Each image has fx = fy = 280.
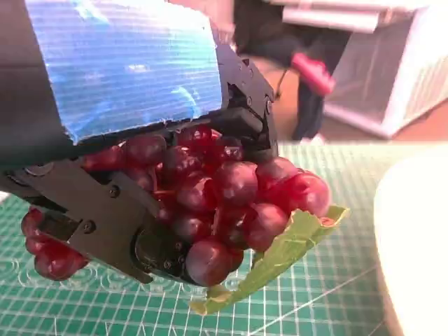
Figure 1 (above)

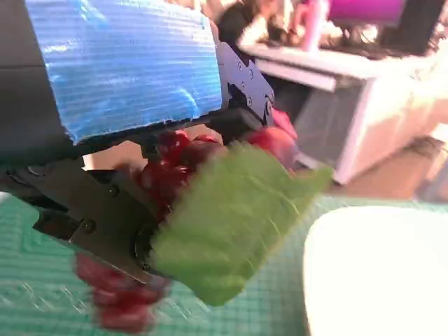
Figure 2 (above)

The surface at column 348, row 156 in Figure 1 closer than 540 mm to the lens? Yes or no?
Yes
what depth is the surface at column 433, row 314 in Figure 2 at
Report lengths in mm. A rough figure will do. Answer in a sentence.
The z-distance from the camera to the surface at column 433, row 314 in Figure 2 is 233 mm.
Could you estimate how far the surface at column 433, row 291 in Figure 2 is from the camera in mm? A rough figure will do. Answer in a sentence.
The estimated depth of the surface at column 433, row 291 in Figure 2 from the camera is 253 mm.
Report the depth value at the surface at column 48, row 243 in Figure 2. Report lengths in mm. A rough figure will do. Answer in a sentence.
The camera is separated from the surface at column 48, row 243 in Figure 2 by 267 mm.
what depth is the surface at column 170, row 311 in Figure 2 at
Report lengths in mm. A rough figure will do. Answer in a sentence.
The range from the camera to the surface at column 170, row 311 in Figure 2 is 219 mm.
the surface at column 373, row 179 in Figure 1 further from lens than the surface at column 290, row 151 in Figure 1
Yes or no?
No
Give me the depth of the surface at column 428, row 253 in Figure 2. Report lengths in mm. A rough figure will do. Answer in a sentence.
Looking through the camera, the surface at column 428, row 253 in Figure 2 is about 276 mm away.
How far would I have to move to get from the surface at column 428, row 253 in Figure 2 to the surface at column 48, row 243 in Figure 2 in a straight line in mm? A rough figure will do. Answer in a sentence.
From the surface at column 428, row 253 in Figure 2 to the surface at column 48, row 243 in Figure 2 it is 381 mm.
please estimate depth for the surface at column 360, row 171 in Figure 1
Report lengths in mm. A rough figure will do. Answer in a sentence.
The estimated depth of the surface at column 360, row 171 in Figure 1 from the camera is 340 mm.
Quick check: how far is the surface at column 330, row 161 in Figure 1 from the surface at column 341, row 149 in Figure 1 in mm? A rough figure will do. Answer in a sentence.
The real-world distance between the surface at column 330, row 161 in Figure 1 and the surface at column 341, row 149 in Figure 1 is approximately 36 mm.
